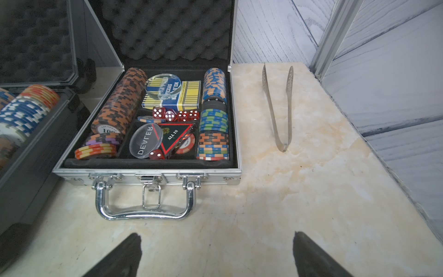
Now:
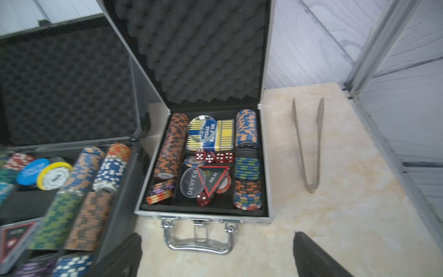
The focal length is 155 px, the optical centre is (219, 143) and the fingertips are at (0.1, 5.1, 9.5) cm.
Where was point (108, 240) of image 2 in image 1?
out of view
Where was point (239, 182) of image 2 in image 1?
[204, 134]
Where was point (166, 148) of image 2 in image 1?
[112, 99]
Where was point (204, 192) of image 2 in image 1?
[160, 150]
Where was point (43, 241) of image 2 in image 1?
out of view
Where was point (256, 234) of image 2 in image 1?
[223, 196]
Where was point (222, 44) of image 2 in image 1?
out of view
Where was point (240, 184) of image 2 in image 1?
[204, 136]
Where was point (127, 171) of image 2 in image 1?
[47, 118]
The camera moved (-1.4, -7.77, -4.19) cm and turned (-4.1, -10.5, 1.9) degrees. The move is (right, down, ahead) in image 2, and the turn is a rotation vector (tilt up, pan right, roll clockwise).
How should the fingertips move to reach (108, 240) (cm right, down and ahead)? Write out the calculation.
Same point in image 1: out of view, so can't triangulate
Depth ~ 20.2 cm
Right of the camera ~ -14.4 cm
Down from the camera ~ 11.7 cm
From the fingertips = (right, down, depth) - fingertips = (-14.4, 11.7, 20.2) - (0.1, 5.1, 9.5) = (-14.5, 6.6, 10.7) cm
If I closed now, would that point be between the fingertips? no
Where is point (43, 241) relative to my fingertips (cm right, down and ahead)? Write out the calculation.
Same point in image 1: out of view, so can't triangulate
Depth ~ 19.8 cm
Right of the camera ~ -22.6 cm
Down from the camera ~ 11.6 cm
From the fingertips = (right, down, depth) - fingertips = (-22.6, 11.6, 19.8) - (0.1, 5.1, 9.5) = (-22.7, 6.5, 10.3) cm
If I closed now, would that point be between the fingertips? no
